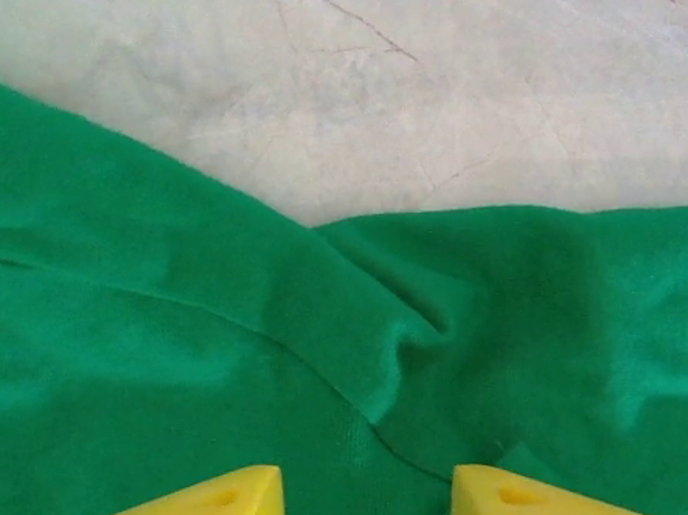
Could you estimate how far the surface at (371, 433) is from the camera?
0.140 m
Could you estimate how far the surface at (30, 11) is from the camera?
0.144 m
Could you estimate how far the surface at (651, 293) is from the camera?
0.135 m
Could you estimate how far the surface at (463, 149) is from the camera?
0.143 m
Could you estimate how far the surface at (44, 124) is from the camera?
0.134 m
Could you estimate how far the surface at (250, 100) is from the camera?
0.144 m
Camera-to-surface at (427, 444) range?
0.139 m
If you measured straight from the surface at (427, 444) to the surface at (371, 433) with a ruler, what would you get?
0.013 m
